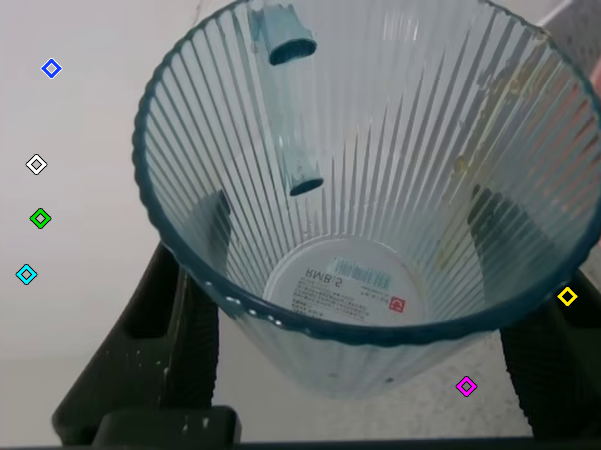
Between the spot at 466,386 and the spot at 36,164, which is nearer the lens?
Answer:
the spot at 466,386
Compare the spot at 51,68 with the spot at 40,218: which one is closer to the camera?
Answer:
the spot at 51,68
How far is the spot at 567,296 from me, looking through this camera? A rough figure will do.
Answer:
83 mm
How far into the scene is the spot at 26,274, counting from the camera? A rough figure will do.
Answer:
492 mm
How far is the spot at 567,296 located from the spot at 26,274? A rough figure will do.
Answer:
562 mm
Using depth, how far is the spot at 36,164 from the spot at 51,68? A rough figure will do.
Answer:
108 mm
